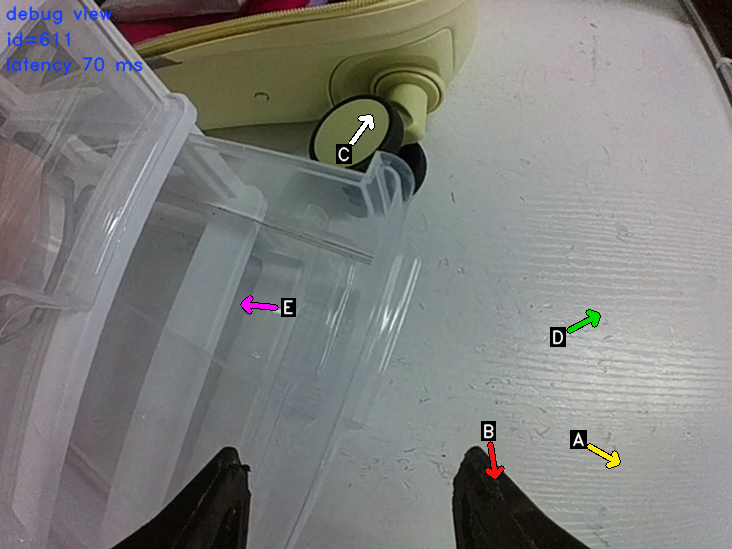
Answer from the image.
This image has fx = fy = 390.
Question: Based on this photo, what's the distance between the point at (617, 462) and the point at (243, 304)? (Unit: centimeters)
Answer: I'd say 24.0 cm.

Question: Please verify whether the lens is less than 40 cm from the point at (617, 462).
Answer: yes

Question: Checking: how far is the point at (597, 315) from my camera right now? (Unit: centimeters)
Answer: I'd say 19.3 cm.

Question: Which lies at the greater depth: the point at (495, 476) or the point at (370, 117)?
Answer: The point at (370, 117) sits farther back.

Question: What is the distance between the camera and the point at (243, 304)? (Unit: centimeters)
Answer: I'd say 23.6 cm.

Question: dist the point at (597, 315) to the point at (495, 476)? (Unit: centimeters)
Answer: It's about 15.9 cm.

